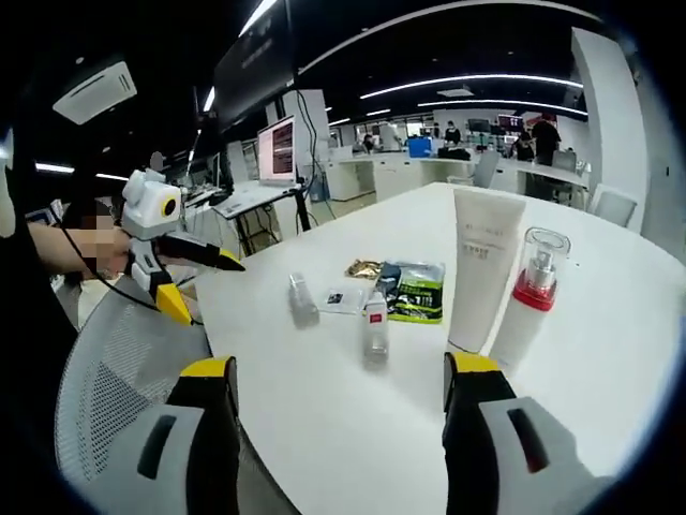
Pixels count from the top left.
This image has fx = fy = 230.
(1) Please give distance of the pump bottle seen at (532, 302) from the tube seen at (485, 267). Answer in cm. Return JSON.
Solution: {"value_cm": 5.1}
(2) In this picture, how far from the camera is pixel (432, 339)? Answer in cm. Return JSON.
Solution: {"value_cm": 26.1}
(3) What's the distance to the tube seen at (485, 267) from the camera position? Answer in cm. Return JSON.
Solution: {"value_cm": 15.7}
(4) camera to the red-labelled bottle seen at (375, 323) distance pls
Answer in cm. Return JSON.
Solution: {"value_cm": 26.7}
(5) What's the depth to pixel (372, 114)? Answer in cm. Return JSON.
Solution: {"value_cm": 500.9}
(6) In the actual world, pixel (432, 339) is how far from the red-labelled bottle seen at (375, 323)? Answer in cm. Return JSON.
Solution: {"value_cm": 7.9}
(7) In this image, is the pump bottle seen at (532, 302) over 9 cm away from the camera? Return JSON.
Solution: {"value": true}
